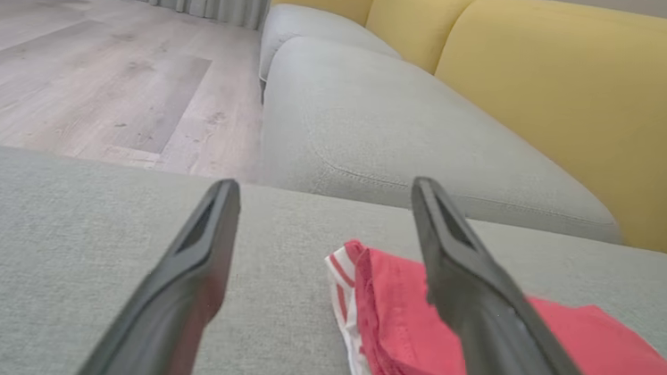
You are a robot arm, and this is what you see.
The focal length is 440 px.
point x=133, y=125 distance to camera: 1.30 metres.
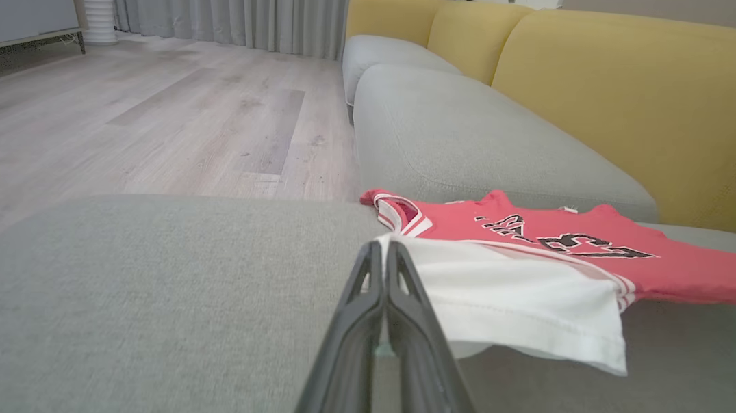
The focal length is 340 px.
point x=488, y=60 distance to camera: 1.57 metres.
